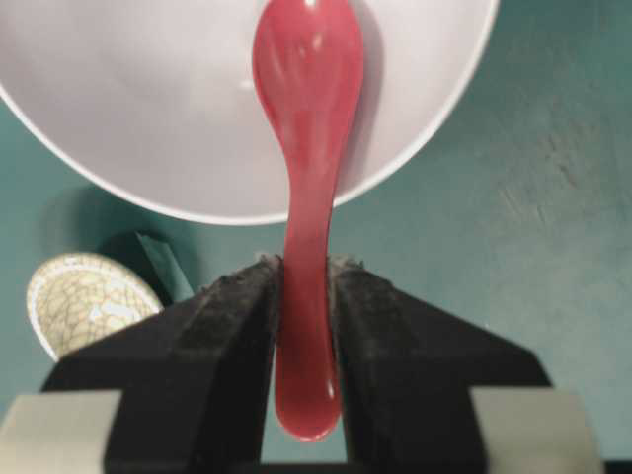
From the camera, how far is point [624, 309]? In metres, please. Round it. Leave out the unit. -> 0.27
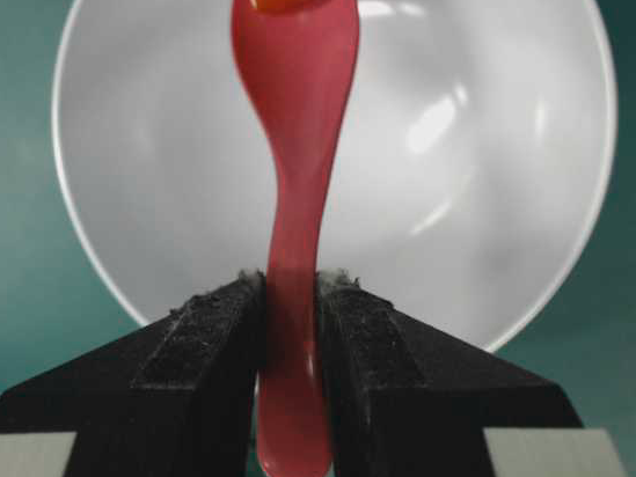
From the camera, how far is point [487, 67]? In metres, please. Round it. Leave out the unit. -> 0.22
